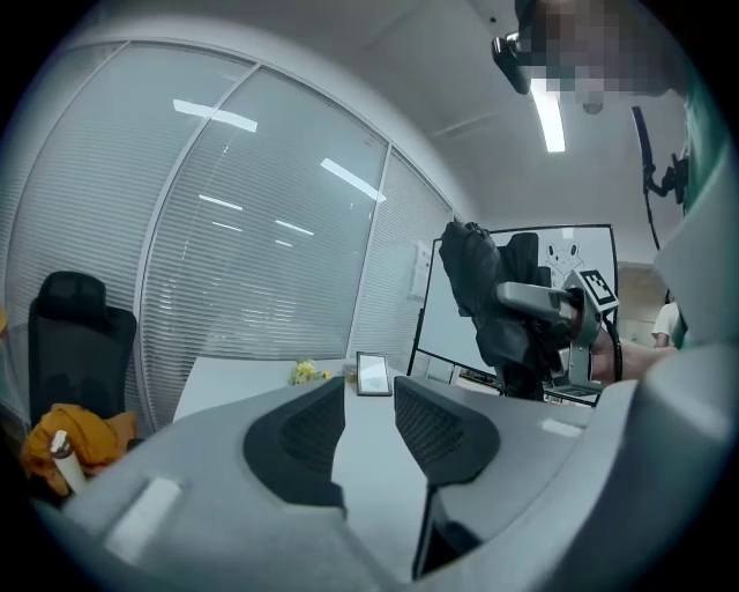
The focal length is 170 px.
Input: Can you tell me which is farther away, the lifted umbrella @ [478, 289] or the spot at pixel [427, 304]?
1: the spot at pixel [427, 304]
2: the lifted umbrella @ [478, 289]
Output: 1
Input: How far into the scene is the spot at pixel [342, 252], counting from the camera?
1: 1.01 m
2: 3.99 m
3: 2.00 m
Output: 1
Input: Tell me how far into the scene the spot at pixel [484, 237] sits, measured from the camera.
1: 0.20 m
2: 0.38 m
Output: 1
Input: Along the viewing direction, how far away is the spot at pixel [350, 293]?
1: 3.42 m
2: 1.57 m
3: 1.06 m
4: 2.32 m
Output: 3
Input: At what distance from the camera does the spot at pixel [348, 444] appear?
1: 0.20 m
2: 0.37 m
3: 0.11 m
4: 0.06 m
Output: 2
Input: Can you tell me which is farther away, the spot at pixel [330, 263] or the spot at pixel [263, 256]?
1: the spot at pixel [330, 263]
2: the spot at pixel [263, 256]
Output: 1
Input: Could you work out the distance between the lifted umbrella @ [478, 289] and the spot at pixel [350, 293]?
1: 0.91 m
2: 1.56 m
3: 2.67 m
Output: 1
